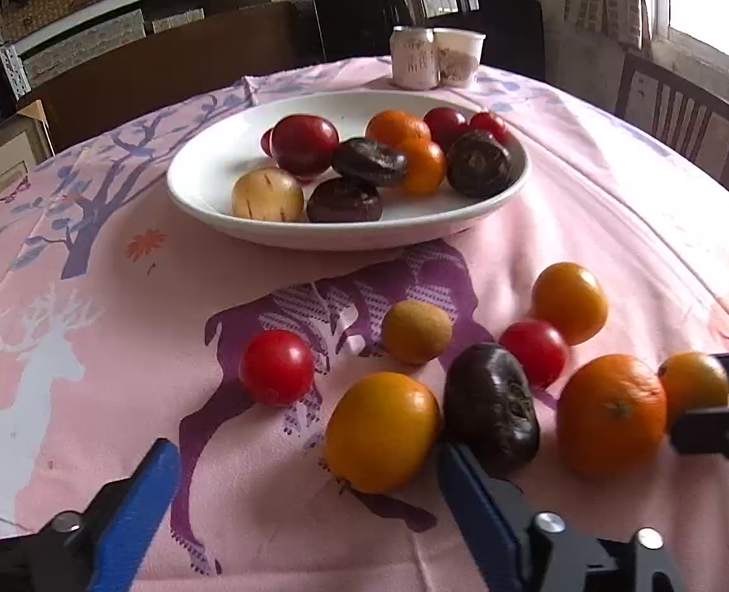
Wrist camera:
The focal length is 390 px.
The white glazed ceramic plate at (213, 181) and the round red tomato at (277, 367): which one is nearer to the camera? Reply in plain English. The round red tomato is closer.
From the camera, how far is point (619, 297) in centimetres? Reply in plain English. Its depth is about 18.9 cm.
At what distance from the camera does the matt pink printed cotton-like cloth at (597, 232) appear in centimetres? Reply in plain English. It's 23.2 cm away.
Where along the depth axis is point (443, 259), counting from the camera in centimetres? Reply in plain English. That's 21.0 cm.
